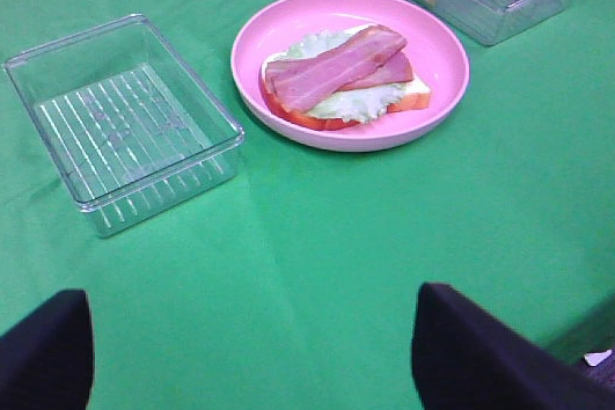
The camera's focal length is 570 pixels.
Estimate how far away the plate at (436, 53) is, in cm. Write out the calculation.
True size ≈ 20.9 cm
Edge pixels: (232, 70), (468, 70)
Apparent size = 468 - 232 = 236 px
Depth = focal length * true size / apparent size = 570 * 20.9 / 236 = 50.5 cm
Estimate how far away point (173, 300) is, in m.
0.40
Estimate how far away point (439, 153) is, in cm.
48.2
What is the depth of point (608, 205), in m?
0.44
